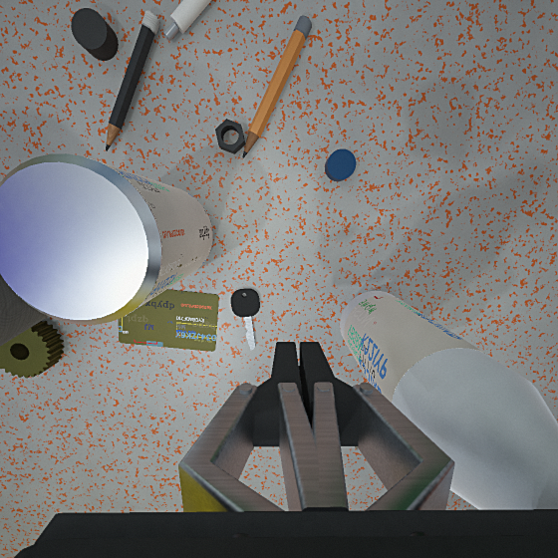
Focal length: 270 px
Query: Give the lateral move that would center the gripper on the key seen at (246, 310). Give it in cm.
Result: About 3.7 cm left.
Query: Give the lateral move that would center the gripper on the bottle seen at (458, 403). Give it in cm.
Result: About 6.1 cm right.
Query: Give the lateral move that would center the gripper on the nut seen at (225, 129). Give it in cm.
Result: About 4.8 cm left.
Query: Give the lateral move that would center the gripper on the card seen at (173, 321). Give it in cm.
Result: About 10.1 cm left.
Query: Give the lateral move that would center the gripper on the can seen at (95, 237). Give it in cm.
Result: About 8.6 cm left.
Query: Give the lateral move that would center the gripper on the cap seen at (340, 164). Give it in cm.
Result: About 3.7 cm right.
